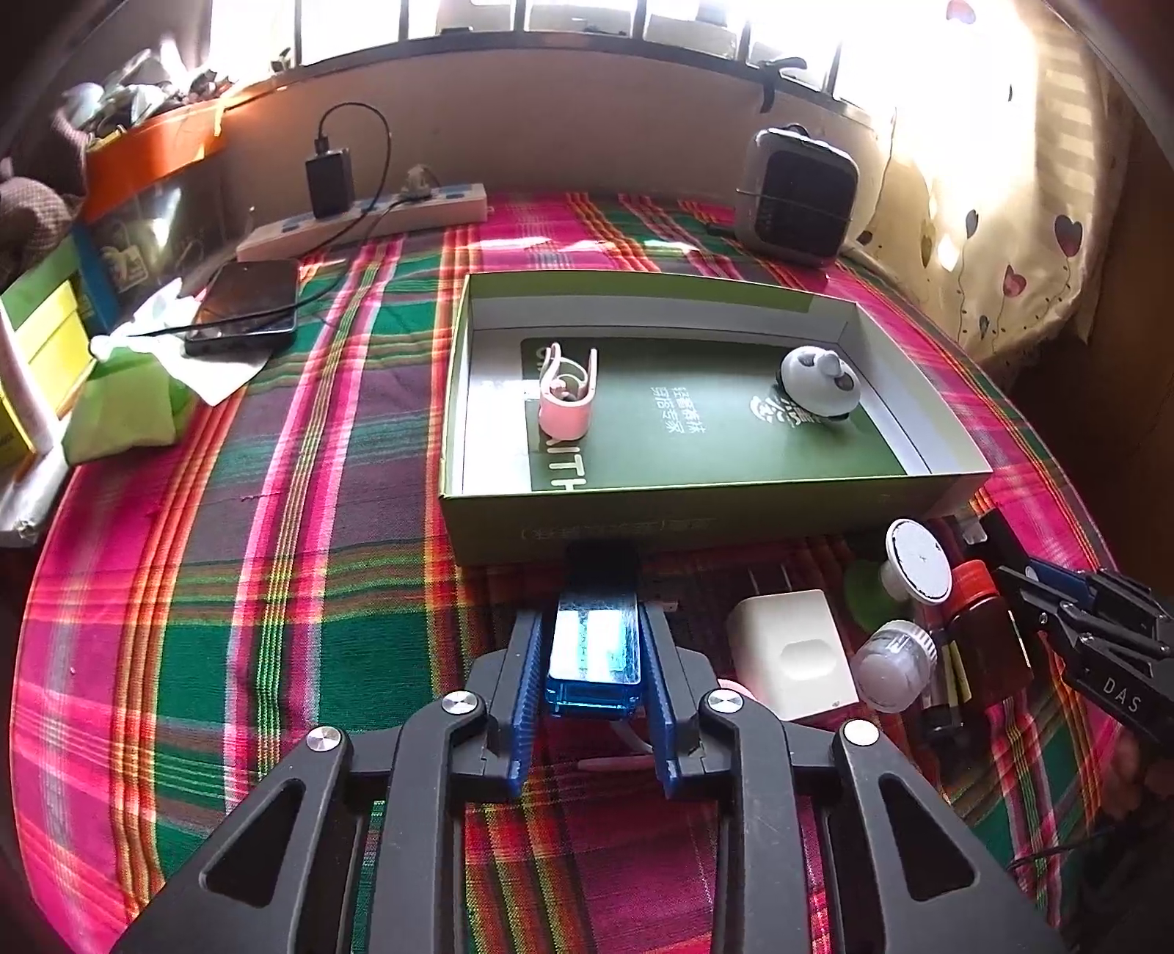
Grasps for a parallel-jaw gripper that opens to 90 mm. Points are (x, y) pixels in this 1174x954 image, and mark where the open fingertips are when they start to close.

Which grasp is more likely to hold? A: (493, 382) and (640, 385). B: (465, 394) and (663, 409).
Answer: A

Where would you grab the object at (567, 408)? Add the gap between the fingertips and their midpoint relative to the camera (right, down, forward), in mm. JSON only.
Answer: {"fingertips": [[514, 398], [617, 406]], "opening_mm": 45, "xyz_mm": [-9, -42, 191]}

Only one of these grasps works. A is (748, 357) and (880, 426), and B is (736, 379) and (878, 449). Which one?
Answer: A

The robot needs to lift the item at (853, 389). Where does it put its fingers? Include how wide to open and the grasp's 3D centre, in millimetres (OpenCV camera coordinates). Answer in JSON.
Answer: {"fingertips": [[744, 353], [885, 430]], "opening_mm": 90, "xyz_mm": [124, -58, 216]}

